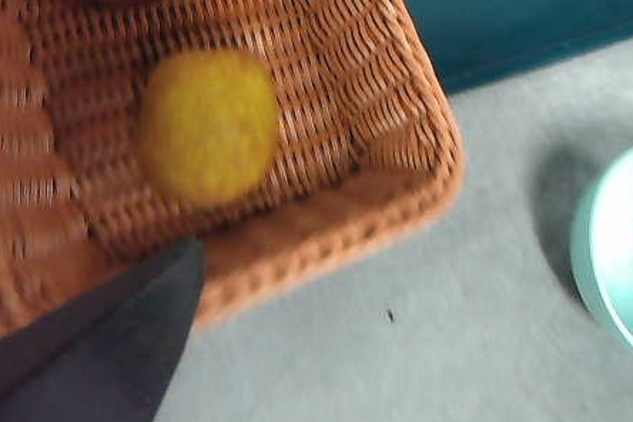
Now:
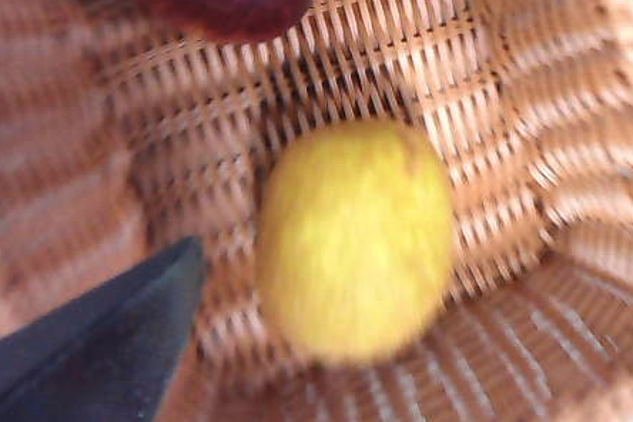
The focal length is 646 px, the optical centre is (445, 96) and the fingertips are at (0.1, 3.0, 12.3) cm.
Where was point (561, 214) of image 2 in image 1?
[364, 138]
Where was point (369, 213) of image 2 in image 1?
[214, 88]
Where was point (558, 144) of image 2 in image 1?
[358, 86]
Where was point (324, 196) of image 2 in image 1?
[183, 76]
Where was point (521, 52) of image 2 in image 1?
[329, 25]
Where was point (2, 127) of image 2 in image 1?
out of view
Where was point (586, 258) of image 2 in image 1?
[381, 162]
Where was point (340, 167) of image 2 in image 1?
[194, 61]
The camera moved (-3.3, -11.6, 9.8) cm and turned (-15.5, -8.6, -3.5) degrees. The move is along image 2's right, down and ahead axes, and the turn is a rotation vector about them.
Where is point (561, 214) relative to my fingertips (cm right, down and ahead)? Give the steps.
In image 1: (364, 138)
Lens distortion: small
Corrected for the turn = (364, 138) rotated by (15.5, 8.6, 3.5) degrees = (464, -41)
Shift in y = -41 - 214 = -255 px
Pixels from centre = -41 - 96 = -137 px
Depth = (focal length * move down - pixels from centre * move ahead) / shift = (646 * (-11.6) - (-137) * 9.8) / (-255) = (-7493.6 - (-1342.6)) / (-255) = -6151 / (-255) = 24.1 cm
Right of the camera = (x - centre x) * depth / focal length = (561 - 445) * 24.1 / 646 = 4.3 cm
Down from the camera = (y - centre y) * depth / focal length = (214 - 96) * 24.1 / 646 = 4.4 cm
From the fingertips = (right, down, depth) - fingertips = (4.3, 4.4, 24.1) - (0.1, 3.0, 12.3) = (4.2, 1.4, 11.8) cm
Between the fingers? no
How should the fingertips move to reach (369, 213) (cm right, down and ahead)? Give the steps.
In image 1: (214, 88)
Lens distortion: small
Corrected for the turn = (214, 88) rotated by (15.5, 8.6, 3.5) degrees = (318, -99)
Shift in y = -99 - 213 = -312 px
Pixels from centre = -99 - 96 = -195 px
Depth = (focal length * move down - pixels from centre * move ahead) / shift = (646 * (-11.6) - (-195) * 9.8) / (-312) = (-7493.6 - (-1911)) / (-312) = -5582.6 / (-312) = 17.9 cm
Right of the camera = (x - centre x) * depth / focal length = (369 - 445) * 17.9 / 646 = -2.1 cm
Down from the camera = (y - centre y) * depth / focal length = (213 - 96) * 17.9 / 646 = 3.2 cm
From the fingertips = (right, down, depth) - fingertips = (-2.1, 3.2, 17.9) - (0.1, 3.0, 12.3) = (-2.2, 0.2, 5.6) cm
Between the fingers? no
